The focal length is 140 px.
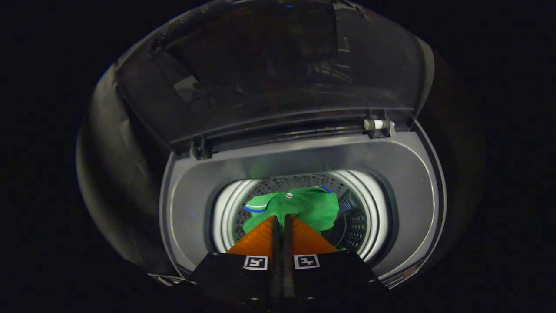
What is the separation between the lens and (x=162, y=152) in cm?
45.3

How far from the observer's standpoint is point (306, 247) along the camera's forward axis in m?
0.080

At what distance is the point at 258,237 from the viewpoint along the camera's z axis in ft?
0.313

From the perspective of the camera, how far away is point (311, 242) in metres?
0.087

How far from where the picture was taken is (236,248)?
7.7cm

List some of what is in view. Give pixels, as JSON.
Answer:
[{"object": "open top-loading washing machine", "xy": [408, 174]}, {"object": "white ring", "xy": [226, 208]}, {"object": "perforated drum", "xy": [356, 224]}]

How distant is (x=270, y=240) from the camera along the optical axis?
93 millimetres
